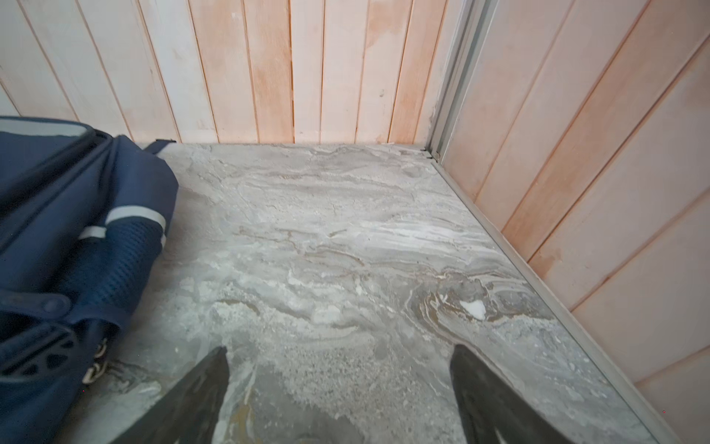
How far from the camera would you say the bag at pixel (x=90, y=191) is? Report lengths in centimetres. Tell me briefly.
Close to 19.3 cm.

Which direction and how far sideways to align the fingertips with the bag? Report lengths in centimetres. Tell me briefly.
19.0 cm to the left.

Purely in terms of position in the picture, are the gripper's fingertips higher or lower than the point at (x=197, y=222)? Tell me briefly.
In the picture, the gripper's fingertips appear lower than the point at (x=197, y=222).

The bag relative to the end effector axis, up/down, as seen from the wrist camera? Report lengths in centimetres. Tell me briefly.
1.7 cm up.

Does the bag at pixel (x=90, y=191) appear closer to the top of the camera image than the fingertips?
Yes.

